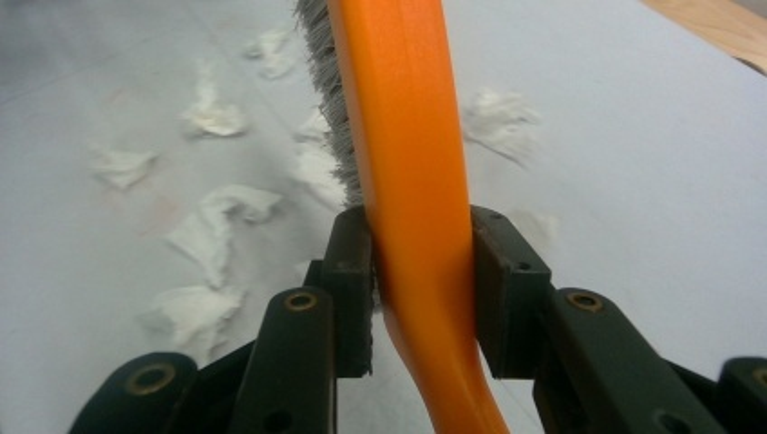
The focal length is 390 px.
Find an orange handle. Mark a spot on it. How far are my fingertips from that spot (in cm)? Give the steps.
Where the fingertips would meet: at (413, 239), depth: about 11.2 cm
Orange handle: at (411, 181), depth: about 8.3 cm
Ahead = object depth - fingertip depth = 8.3 - 11.2 = -2.9 cm
Right of the fingertips: about -0.3 cm
Down from the fingertips: about -1.4 cm
Distance = sqrt(ahead^2 + right^2 + down^2) = sqrt((-2.9)^2 + (-0.3)^2 + (-1.4)^2) = 3.2 cm
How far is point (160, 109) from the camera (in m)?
0.269
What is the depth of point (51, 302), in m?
0.206
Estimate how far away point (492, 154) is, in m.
0.249
